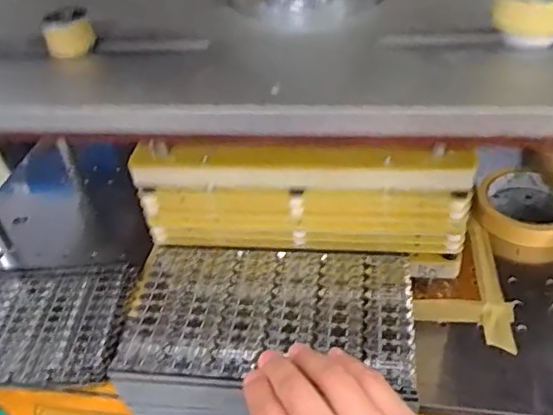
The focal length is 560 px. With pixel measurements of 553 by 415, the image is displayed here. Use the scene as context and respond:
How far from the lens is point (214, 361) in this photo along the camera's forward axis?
0.361 meters

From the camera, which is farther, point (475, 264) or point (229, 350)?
point (475, 264)

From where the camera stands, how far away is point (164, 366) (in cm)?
36.3

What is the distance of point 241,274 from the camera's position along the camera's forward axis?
41.6 centimetres

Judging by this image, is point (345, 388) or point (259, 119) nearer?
point (345, 388)

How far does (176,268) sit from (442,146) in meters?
0.212

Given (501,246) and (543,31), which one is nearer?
(543,31)

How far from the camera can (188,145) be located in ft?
1.327

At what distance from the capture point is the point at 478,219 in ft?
1.716

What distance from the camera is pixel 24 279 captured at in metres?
0.513

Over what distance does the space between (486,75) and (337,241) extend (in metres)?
0.160

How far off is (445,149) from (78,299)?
0.332 meters

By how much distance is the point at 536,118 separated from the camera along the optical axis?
0.311 metres

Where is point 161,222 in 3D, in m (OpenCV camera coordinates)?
(-0.092, 0.012, 0.446)

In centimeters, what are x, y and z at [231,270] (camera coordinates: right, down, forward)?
(-3.4, 4.8, 42.1)

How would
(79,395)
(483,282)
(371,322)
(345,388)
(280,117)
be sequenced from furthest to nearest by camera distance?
(483,282), (79,395), (371,322), (280,117), (345,388)

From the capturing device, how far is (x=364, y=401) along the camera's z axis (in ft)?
0.955

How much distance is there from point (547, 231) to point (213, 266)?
30.6 centimetres

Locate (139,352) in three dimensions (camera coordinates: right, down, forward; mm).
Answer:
(-92, 97, 371)

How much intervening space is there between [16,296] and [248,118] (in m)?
0.302

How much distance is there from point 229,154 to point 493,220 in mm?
267

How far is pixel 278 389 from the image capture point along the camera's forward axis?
1.013ft

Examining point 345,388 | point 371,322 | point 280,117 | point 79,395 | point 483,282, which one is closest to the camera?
point 345,388
